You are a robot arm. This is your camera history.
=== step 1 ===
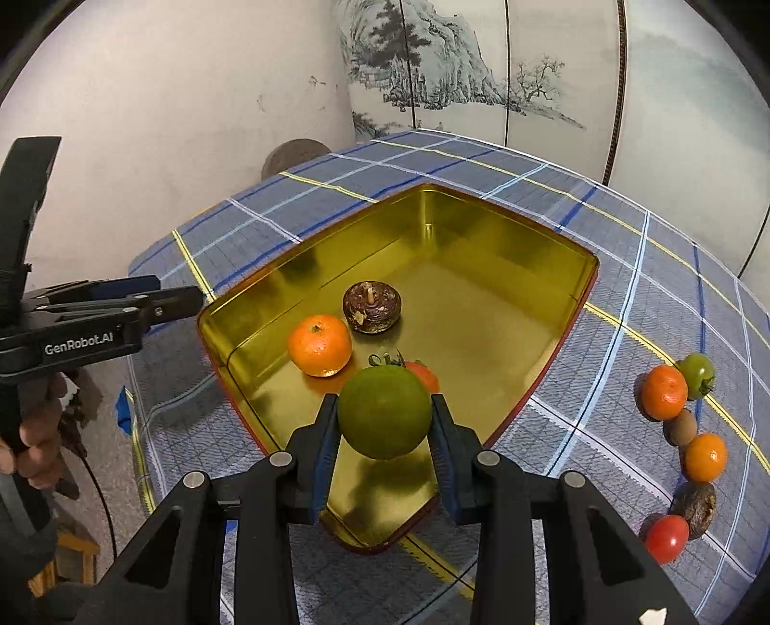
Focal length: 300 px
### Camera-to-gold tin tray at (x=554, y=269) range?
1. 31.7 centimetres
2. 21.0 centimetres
2. 21.0 centimetres

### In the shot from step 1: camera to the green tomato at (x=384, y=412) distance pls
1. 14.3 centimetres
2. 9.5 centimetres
2. 9.5 centimetres

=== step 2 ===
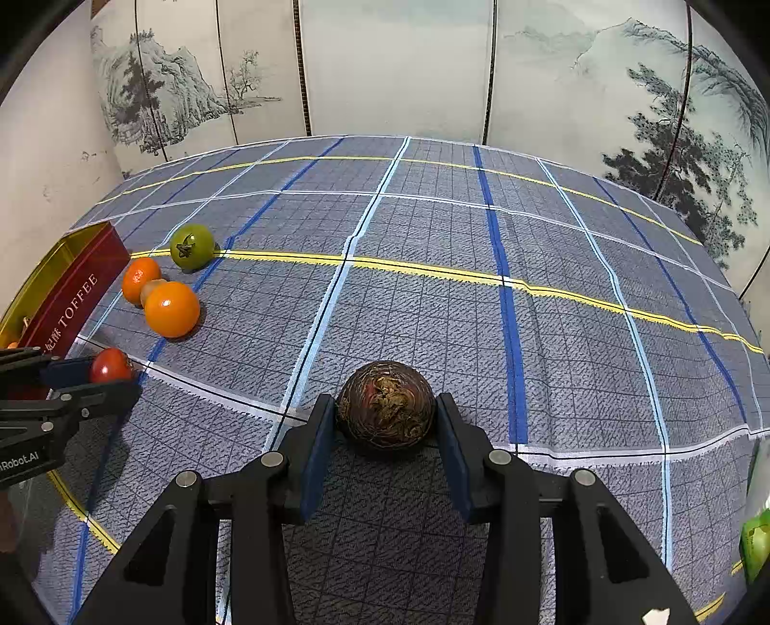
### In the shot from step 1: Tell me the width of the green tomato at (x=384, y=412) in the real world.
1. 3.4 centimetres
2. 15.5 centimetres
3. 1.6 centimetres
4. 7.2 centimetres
1. 3.4 centimetres

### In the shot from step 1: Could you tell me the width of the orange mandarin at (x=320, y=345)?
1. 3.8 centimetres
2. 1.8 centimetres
1. 3.8 centimetres

